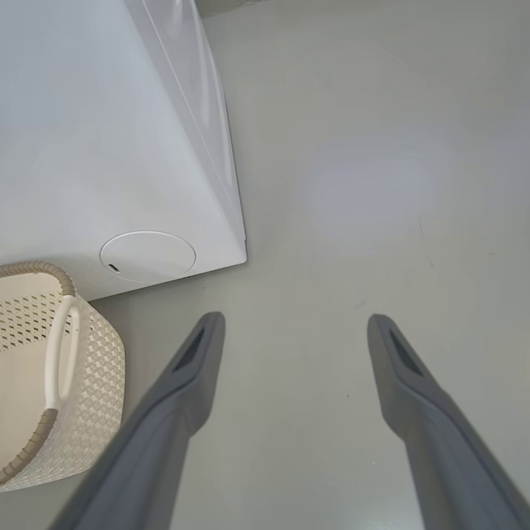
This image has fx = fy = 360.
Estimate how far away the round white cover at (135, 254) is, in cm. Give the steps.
Real size ~ 9.8 cm
Edges: (101, 249), (194, 263)
Size in the image = sqrt((194 - 101)**2 + (263 - 249)**2) = 94 px
Depth = focal length * real size / size in the image = 360 * 9.8 / 94 = 37.5 cm
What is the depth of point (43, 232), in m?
0.331
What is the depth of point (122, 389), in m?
0.377
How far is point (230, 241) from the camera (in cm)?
39.5
